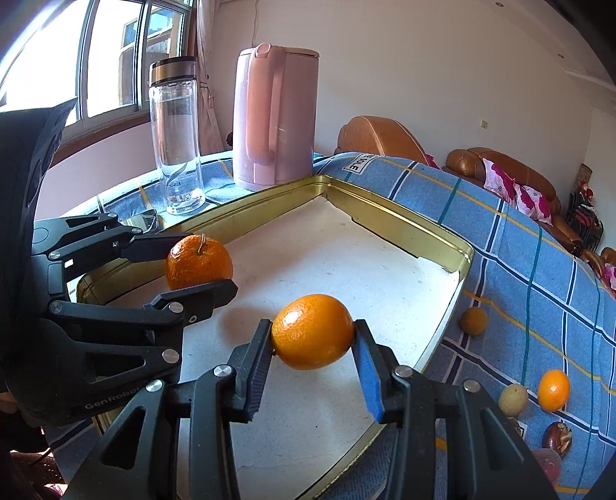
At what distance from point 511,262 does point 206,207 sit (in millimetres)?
421

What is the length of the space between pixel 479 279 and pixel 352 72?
2.344 m

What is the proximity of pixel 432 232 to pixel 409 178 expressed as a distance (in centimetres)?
14.5

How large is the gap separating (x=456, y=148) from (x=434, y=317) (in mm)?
2700

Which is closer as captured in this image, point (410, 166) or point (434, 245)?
point (434, 245)

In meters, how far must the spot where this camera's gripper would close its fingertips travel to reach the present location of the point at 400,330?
0.077

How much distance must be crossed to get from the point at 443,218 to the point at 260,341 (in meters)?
0.286

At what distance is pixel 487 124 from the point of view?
1728 mm

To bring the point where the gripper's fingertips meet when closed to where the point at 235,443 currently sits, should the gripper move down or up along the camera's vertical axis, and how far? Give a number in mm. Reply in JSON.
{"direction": "down", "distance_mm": 60}

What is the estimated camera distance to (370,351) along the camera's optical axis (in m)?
0.087

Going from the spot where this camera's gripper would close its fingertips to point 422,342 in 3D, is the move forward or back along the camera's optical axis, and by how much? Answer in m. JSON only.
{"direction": "forward", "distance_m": 0.025}

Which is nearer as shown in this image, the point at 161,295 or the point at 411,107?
the point at 161,295

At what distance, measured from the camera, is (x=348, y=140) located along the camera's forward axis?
5.022 feet

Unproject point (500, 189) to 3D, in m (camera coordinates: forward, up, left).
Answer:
(1.576, 0.692, -1.744)

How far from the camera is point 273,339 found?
0.104 m

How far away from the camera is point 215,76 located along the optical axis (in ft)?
5.252

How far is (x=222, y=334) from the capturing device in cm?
15.1

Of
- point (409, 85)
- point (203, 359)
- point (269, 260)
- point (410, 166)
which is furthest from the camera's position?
point (409, 85)

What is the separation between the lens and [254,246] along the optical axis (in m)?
0.226

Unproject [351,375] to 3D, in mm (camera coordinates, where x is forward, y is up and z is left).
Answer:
(137, -70, -26)

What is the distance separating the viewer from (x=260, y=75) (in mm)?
193

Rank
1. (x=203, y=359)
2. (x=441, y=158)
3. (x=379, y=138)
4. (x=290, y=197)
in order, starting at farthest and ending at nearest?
(x=441, y=158)
(x=379, y=138)
(x=290, y=197)
(x=203, y=359)

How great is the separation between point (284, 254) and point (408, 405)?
0.182 metres

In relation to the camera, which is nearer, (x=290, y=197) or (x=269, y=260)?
(x=269, y=260)

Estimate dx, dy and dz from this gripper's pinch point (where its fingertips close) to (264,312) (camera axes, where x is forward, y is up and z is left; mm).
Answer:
(42, 1, 35)

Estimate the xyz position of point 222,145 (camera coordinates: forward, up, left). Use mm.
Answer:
(2030, 1196, 879)

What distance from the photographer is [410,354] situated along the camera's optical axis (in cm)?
14.8
